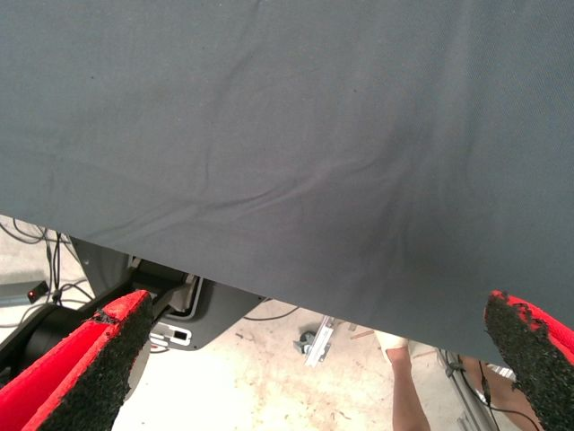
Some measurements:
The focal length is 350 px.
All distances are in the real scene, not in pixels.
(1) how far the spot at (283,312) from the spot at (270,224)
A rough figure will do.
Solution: 1094 millimetres
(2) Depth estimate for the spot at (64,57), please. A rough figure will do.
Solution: 248 millimetres
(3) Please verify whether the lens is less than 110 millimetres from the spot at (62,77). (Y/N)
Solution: N
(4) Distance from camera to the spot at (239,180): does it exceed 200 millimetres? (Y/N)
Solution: Y
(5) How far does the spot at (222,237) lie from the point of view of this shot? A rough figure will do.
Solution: 289 millimetres
